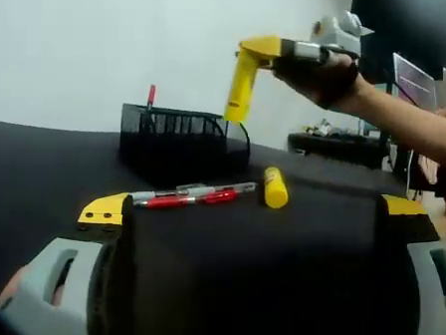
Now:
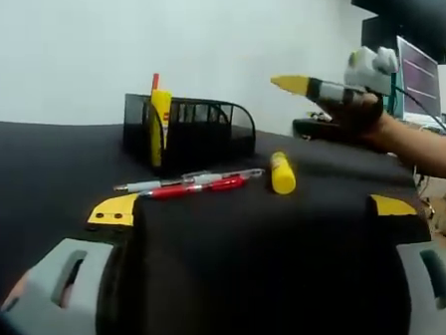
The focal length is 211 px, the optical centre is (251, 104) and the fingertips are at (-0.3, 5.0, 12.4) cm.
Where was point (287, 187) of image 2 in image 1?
[279, 202]
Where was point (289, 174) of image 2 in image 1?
[282, 189]
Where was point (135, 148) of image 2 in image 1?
[131, 158]
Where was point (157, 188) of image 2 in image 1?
[152, 199]
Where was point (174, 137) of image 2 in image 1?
[170, 147]
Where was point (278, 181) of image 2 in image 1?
[270, 196]
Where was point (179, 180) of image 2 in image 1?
[173, 192]
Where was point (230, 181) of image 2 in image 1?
[223, 195]
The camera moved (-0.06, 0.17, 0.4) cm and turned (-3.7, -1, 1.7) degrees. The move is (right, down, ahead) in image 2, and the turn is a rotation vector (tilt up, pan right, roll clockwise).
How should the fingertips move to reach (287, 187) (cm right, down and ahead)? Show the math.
In image 1: (279, 202)
Lens distortion: small
Without the rotation = (279, 202) rotated by (3.7, 1, -1.7) degrees = (285, 185)
Shift in x = 285 - 287 = -2 px, too small to triangulate
Depth: about 24.5 cm
Right of the camera: about 4.4 cm
Down from the camera: about 10.3 cm
Offset = (right, down, depth) - fingertips = (4.4, 10.3, 24.5) - (-0.3, 5.0, 12.4) = (4.7, 5.3, 12.1) cm
Between the fingers? no
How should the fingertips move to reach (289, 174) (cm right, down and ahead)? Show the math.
In image 1: (282, 189)
Lens distortion: small
Without the rotation = (282, 189) rotated by (3.7, 1, -1.7) degrees = (287, 173)
Shift in x = 287 - 289 = -2 px, too small to triangulate
Depth: about 25.0 cm
Right of the camera: about 4.8 cm
Down from the camera: about 8.7 cm
Offset = (right, down, depth) - fingertips = (4.8, 8.7, 25.0) - (-0.3, 5.0, 12.4) = (5.1, 3.7, 12.6) cm
Between the fingers? no
